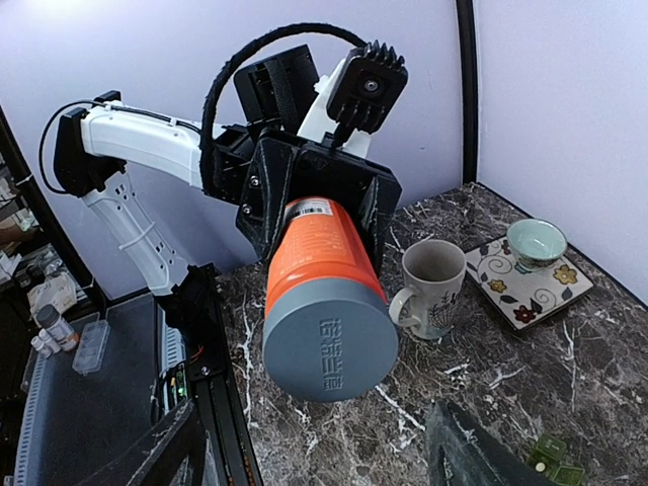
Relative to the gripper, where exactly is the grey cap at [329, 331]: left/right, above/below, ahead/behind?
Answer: 0.5 centimeters right; 0.9 centimeters up; 3.1 centimeters forward
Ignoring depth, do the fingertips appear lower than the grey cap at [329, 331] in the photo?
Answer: yes
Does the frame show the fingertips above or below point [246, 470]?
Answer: above
